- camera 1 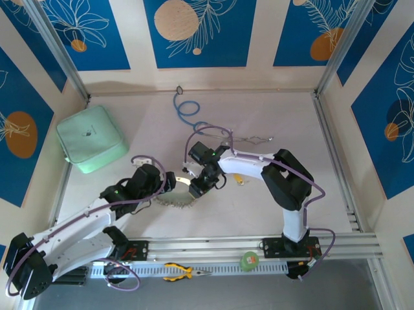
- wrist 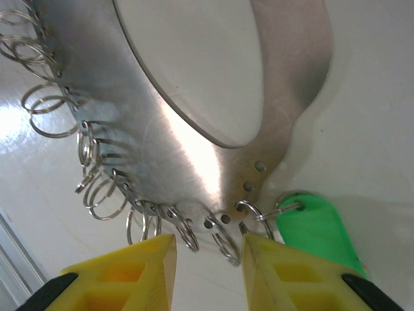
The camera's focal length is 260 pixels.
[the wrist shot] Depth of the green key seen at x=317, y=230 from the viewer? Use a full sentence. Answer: The scene depth at the green key seen at x=317, y=230 is 9.2 cm.
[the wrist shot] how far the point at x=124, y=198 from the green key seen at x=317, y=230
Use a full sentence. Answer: As the crow flies, the point at x=124, y=198 to the green key seen at x=317, y=230 is 9.3 cm.
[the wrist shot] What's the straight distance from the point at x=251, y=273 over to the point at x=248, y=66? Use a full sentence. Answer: The real-world distance between the point at x=251, y=273 and the point at x=248, y=66 is approximately 6.9 cm.
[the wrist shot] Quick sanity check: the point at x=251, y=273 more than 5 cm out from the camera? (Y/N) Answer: Y.
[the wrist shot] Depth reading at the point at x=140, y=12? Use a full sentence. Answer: The point at x=140, y=12 appears at a camera distance of 10.3 cm.
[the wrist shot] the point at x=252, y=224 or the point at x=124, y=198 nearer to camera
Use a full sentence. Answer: Depth-wise, of the point at x=252, y=224 and the point at x=124, y=198, the nearer is the point at x=252, y=224.
